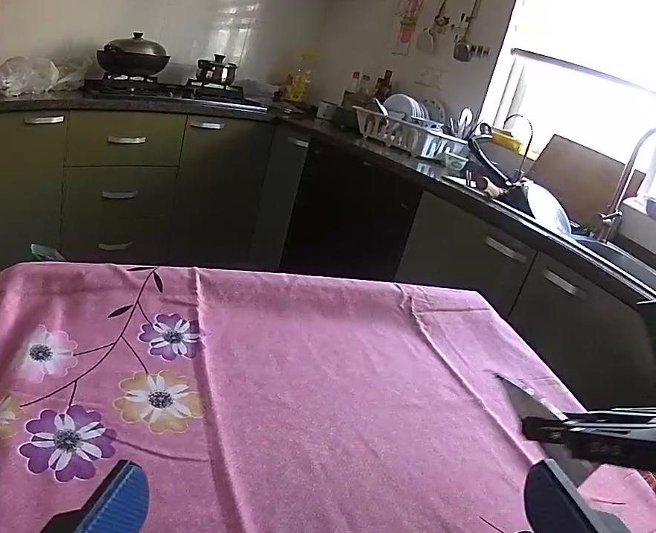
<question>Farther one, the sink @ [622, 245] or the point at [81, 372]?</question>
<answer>The sink @ [622, 245] is further away.</answer>
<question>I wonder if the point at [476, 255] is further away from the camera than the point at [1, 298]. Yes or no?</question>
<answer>yes</answer>
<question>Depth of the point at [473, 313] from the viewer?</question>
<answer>61.6cm, roughly.</answer>
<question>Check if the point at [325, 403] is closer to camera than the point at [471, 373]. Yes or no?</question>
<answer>yes</answer>
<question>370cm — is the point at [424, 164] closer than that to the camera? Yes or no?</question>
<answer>yes</answer>
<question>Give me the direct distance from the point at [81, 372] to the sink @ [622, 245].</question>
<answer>Around 153.6cm.</answer>
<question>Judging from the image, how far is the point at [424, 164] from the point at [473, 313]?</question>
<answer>100.0cm</answer>
